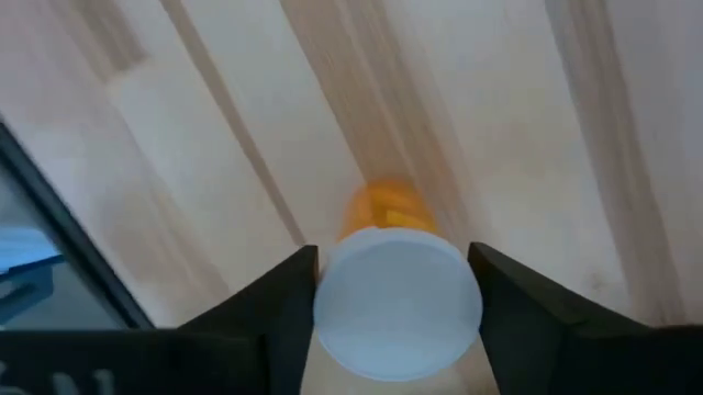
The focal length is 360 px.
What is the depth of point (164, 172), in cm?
16.3
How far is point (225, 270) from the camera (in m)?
0.178
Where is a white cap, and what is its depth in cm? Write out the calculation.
Position in the image: (399, 308)
Endpoints: (314, 304), (481, 304)
Apparent size = 481 - 314 = 167 px
Physical size ~ 4.1 cm
Depth = focal length * physical size / apparent size = 360 * 4.1 / 167 = 8.8 cm
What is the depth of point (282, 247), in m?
0.171
